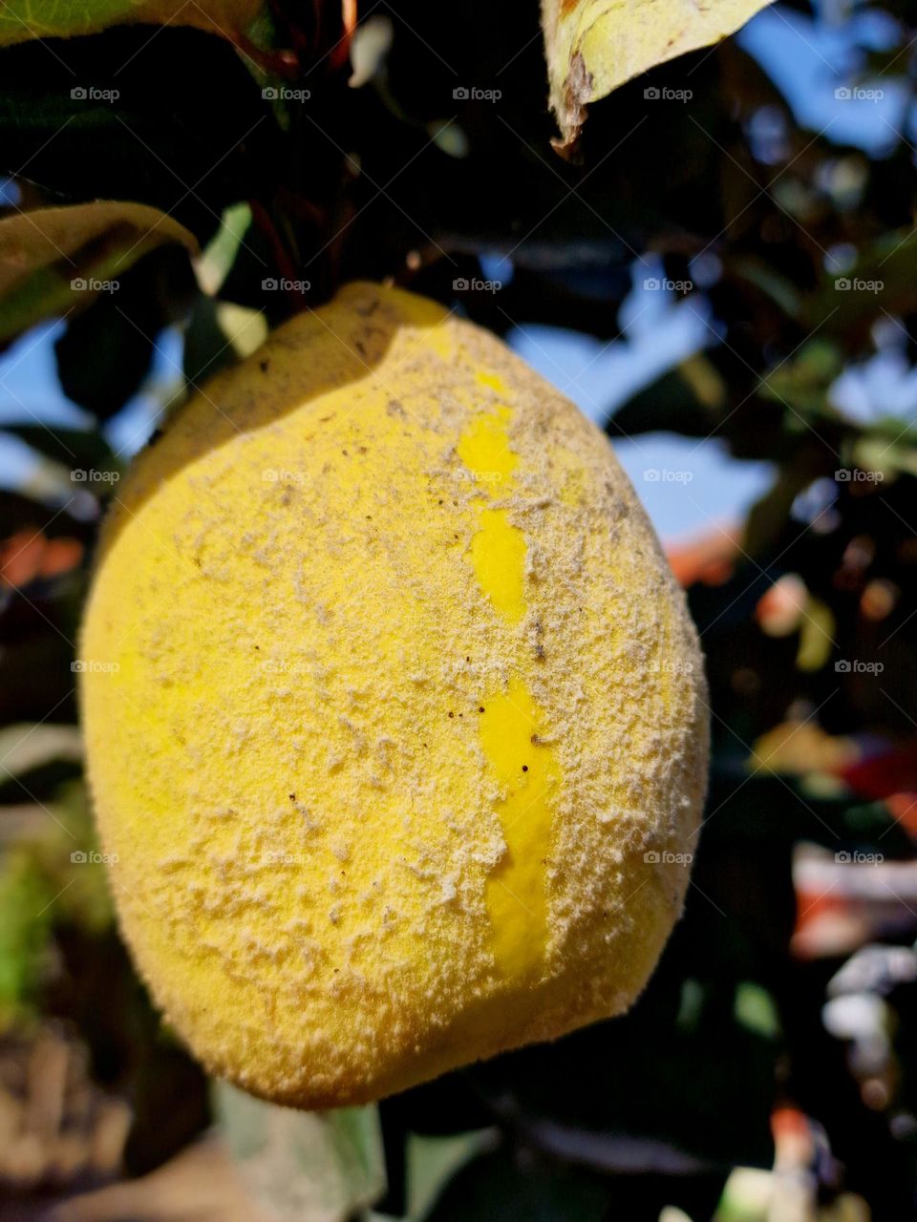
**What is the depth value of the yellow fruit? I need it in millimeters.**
166 millimeters.

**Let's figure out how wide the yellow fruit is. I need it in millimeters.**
74 millimeters.

